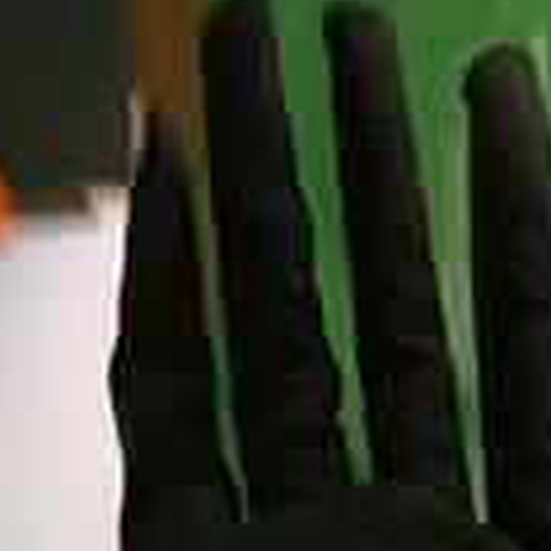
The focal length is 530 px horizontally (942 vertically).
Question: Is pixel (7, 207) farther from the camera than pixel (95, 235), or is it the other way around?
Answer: Pixel (95, 235).

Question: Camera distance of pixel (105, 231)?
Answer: 316 mm.

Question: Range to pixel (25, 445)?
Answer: 252 mm.

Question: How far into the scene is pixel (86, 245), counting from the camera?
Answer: 298 mm.

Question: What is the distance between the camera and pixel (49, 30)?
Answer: 275 mm.

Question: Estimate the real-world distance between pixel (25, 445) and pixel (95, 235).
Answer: 78 mm.

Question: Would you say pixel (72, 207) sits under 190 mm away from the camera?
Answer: No.

